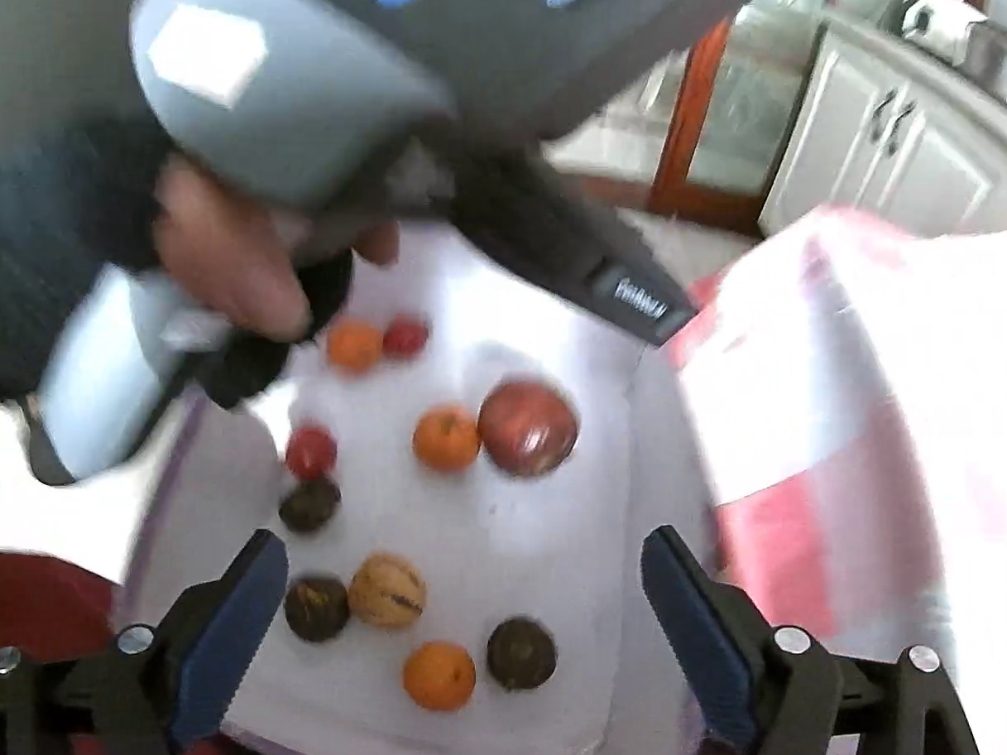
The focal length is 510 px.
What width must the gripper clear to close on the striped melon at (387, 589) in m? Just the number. 0.047
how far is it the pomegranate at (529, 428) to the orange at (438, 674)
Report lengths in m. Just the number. 0.161
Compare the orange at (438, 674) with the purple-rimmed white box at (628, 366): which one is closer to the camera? orange
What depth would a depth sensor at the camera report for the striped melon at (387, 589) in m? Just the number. 0.287
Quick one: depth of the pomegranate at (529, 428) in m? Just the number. 0.321
